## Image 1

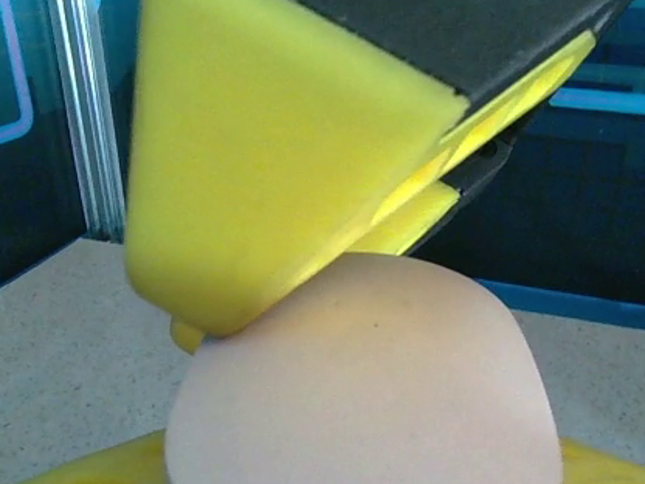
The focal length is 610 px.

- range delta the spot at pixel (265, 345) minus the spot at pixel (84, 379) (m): -0.451
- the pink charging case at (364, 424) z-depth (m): 0.060
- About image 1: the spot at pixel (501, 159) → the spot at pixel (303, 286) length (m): 0.072
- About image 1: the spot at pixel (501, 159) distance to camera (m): 0.132
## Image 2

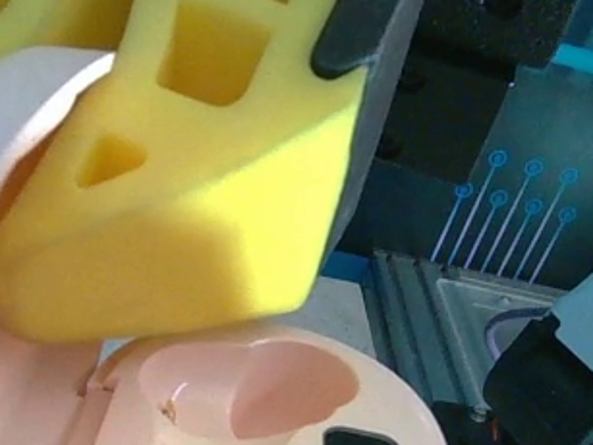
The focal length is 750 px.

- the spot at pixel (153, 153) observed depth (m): 0.064
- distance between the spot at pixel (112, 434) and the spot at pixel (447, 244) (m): 0.712
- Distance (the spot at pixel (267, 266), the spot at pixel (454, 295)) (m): 0.680
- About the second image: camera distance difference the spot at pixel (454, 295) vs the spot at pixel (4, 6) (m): 0.655
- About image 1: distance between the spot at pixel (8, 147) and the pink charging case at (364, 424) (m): 0.710
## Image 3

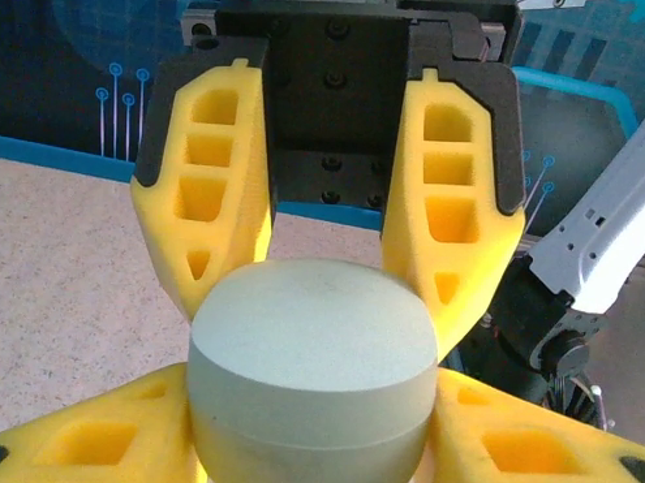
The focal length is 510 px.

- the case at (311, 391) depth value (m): 0.063
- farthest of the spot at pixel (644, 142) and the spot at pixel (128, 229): spot at pixel (128, 229)
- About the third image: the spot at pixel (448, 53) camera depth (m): 0.118
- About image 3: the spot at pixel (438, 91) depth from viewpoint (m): 0.114
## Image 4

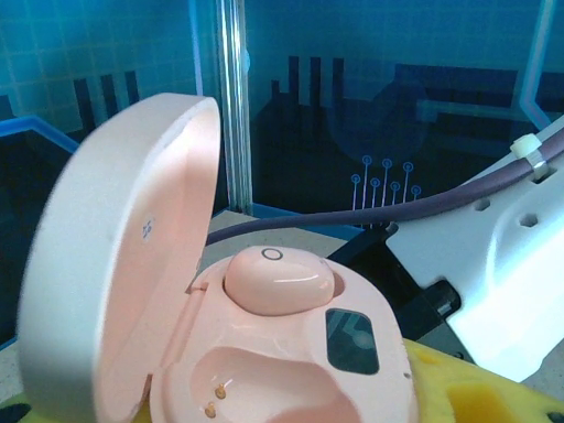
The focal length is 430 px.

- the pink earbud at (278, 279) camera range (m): 0.077
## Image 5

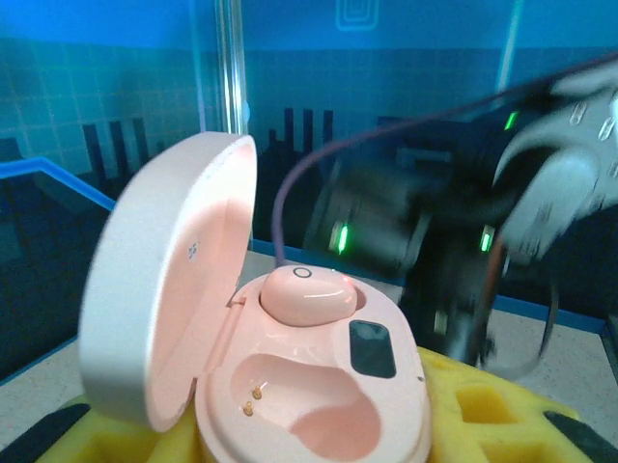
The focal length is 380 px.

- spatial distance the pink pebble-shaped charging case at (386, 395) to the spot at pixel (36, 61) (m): 0.588
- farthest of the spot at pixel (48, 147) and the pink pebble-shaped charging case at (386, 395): spot at pixel (48, 147)
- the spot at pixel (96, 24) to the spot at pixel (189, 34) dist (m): 0.182
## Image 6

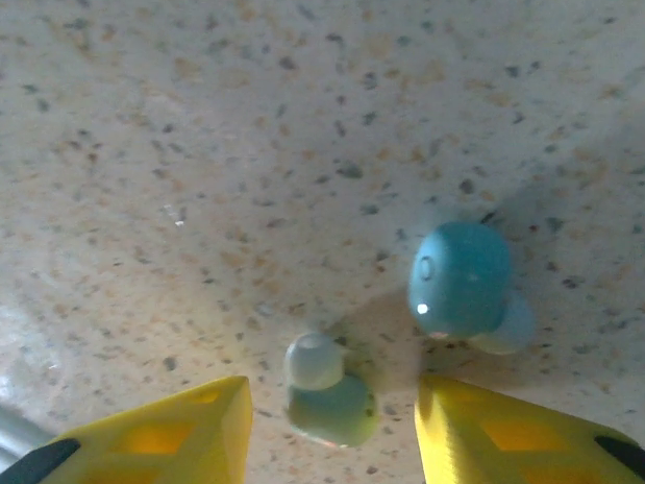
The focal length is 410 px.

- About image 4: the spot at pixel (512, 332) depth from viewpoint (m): 0.139
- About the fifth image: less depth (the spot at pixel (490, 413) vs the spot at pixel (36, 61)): spot at pixel (490, 413)
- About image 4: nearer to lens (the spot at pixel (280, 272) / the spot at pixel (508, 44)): spot at pixel (280, 272)
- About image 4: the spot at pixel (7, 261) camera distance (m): 0.537
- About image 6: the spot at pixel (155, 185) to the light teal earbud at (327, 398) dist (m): 0.059
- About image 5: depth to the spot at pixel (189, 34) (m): 0.670
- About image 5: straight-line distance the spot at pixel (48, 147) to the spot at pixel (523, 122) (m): 0.553
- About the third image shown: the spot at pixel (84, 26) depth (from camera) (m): 0.617
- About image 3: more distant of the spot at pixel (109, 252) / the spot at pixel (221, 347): spot at pixel (109, 252)
